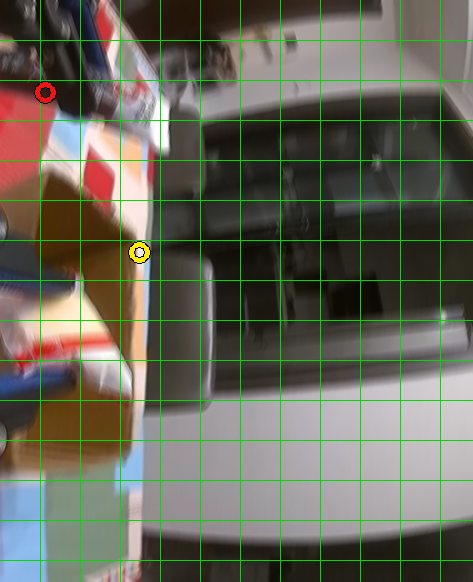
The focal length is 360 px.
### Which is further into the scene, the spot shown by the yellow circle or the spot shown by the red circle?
spot shown by the yellow circle

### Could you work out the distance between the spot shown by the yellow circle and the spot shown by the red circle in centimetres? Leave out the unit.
59.3

